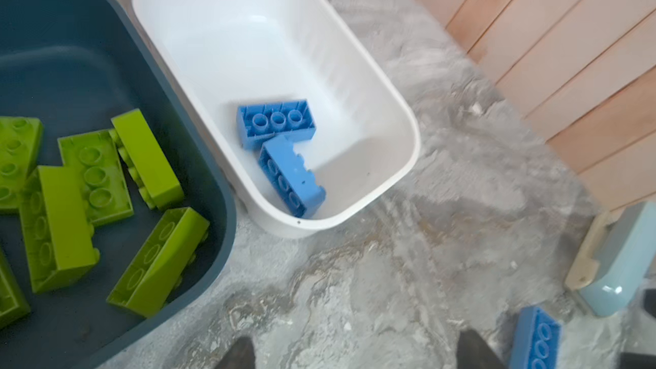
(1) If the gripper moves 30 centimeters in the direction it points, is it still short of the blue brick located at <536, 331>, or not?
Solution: nope
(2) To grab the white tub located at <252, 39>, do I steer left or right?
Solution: My answer: left.
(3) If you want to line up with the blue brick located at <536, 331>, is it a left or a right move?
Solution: Right, judging by the image.
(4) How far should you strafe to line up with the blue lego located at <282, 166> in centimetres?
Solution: About 5.9 centimeters to the left.
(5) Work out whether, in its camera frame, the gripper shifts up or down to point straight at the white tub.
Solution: Up, in the image.
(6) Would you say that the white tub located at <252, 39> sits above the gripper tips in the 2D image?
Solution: Yep.
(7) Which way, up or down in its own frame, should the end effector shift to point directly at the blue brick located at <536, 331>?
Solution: Go down.
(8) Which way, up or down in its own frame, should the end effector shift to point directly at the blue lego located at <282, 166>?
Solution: It's down.
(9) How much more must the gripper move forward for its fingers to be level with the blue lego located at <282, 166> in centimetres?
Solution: 17.4 centimeters forward.
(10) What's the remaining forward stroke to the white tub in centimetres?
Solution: Approx. 30.5 centimeters.
